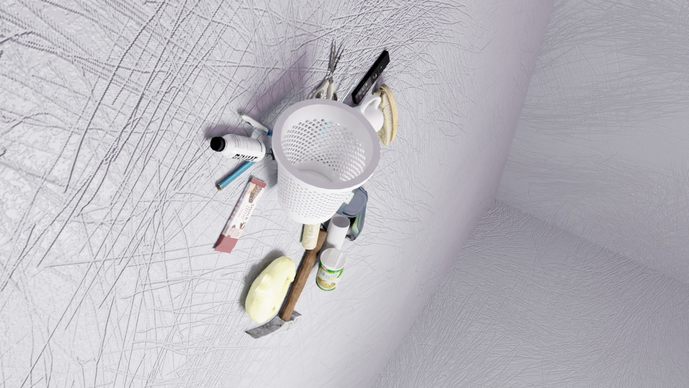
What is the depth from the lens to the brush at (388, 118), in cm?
128.1
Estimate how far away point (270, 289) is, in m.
1.115
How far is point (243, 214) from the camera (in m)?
0.960
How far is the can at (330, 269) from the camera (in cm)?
132.0
